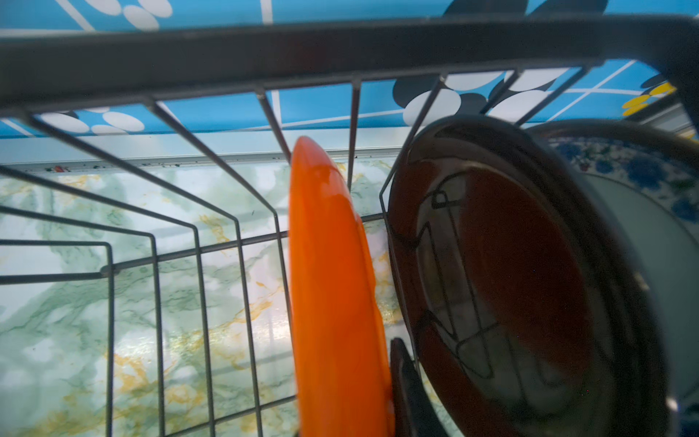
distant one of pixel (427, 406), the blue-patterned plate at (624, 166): blue-patterned plate at (624, 166)
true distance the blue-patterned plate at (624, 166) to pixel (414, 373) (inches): 4.5
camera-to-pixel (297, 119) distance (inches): 8.5
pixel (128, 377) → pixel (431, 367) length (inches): 7.8
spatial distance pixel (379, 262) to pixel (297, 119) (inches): 5.4
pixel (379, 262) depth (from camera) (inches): 8.0
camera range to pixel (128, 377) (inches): 6.4
